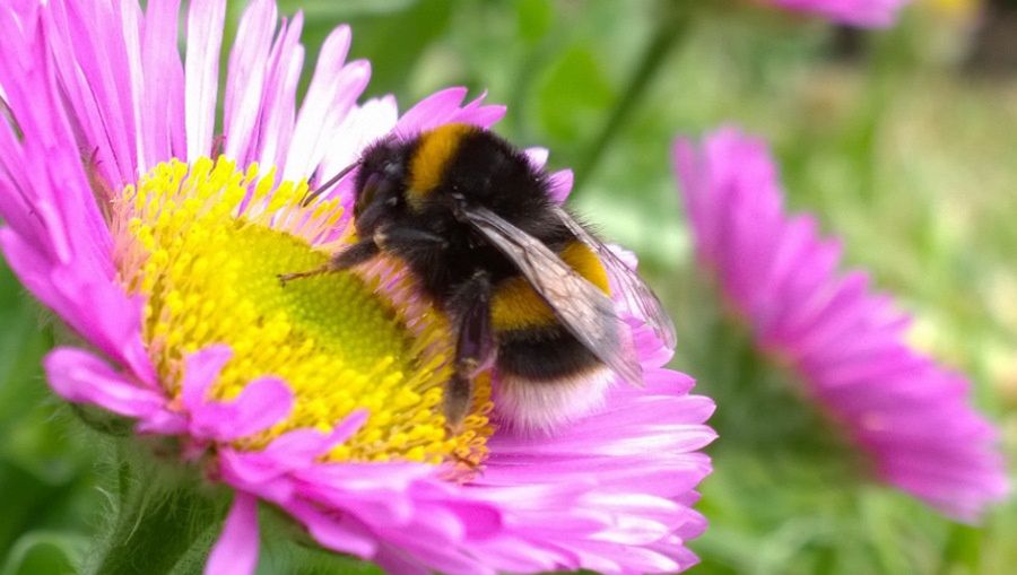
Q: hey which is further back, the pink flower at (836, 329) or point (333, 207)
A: pink flower at (836, 329)
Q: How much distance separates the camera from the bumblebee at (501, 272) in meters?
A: 0.086
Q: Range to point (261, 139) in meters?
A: 0.095
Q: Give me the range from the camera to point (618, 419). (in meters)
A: 0.084
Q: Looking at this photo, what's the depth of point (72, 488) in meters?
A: 0.114
